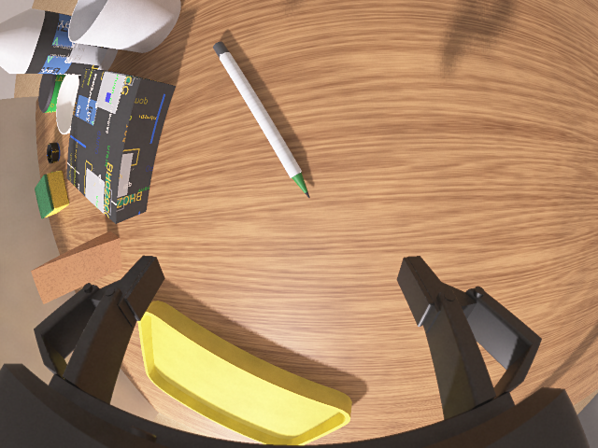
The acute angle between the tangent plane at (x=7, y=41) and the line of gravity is 30 deg.
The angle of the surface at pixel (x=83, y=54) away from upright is 0 deg.
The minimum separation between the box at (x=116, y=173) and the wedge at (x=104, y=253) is 6.0cm.
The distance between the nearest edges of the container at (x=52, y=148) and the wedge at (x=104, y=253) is 18.4cm.
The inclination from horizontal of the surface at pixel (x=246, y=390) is 0 deg.
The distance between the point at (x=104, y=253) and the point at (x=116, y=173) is 13.0cm.
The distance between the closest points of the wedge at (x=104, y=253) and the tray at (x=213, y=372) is 6.1cm.
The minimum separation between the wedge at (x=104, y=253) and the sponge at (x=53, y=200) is 13.1cm.
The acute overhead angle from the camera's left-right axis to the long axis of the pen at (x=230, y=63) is 60 deg.
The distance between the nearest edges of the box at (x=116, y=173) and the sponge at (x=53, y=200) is 11.4cm.
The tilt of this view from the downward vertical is 22 deg.
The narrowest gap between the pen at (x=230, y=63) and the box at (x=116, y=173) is 4.6cm.
